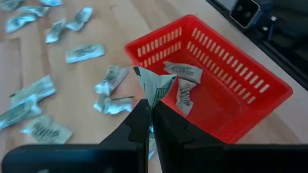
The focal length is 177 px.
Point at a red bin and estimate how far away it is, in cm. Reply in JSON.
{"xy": [264, 94], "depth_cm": 19.7}
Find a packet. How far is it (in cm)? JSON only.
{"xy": [154, 86], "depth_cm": 10.3}
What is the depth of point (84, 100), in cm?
24.0
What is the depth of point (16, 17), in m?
0.334
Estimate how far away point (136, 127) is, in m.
0.069
